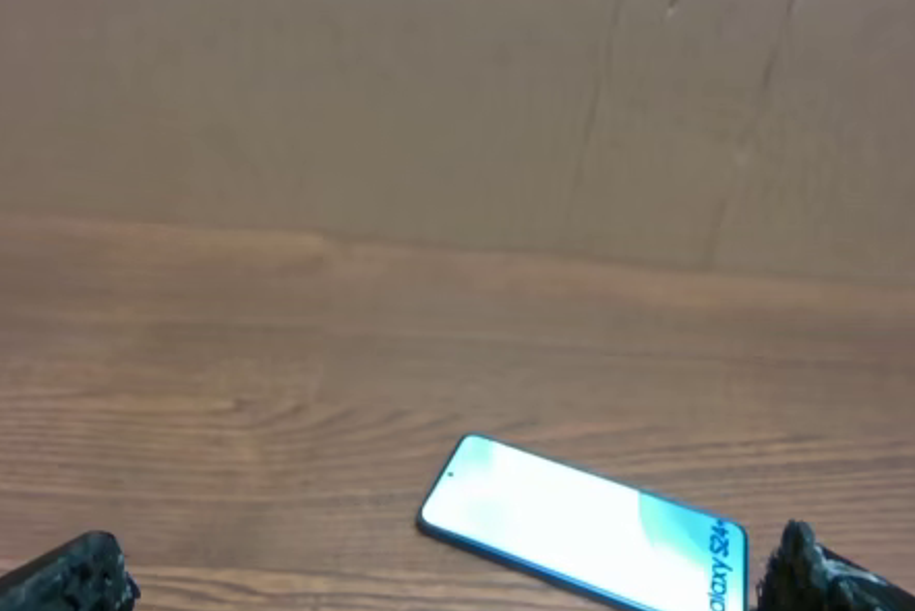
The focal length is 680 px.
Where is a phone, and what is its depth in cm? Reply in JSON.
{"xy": [613, 541], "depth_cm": 33.2}
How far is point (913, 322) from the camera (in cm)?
61.6
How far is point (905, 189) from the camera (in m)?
0.64
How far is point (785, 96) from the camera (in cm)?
58.8
